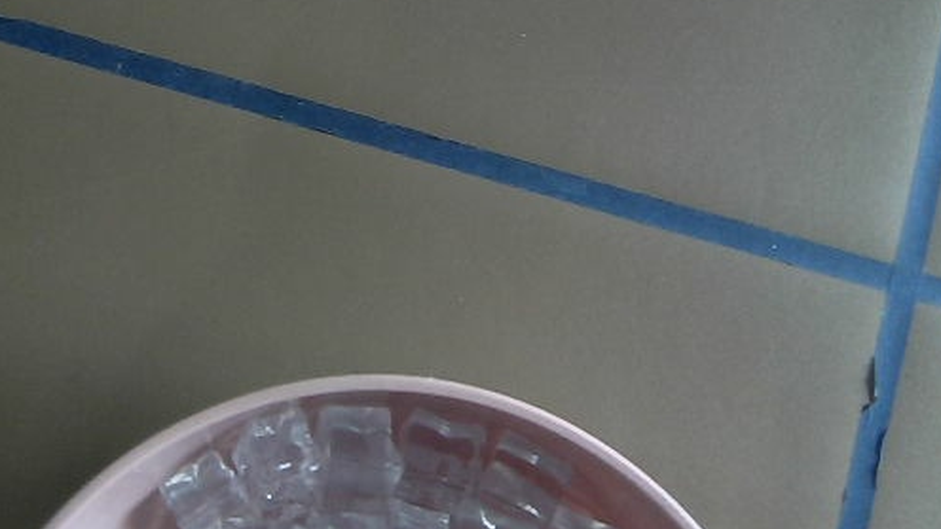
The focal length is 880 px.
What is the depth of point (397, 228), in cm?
31.0
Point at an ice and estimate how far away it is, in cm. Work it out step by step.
Pixel: (211, 505)
Endpoints: (177, 522), (241, 485)
Size in the image = √((241 − 177)² + (522 − 485)²) = 74 px
Actual size ≈ 2.0 cm
Depth = focal length × actual size / size in the image = 880 × 2.0 / 74 = 23.8 cm
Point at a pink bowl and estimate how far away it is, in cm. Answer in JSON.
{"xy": [112, 528], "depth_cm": 24.1}
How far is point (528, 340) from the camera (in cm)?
30.5
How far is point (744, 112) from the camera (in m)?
0.32
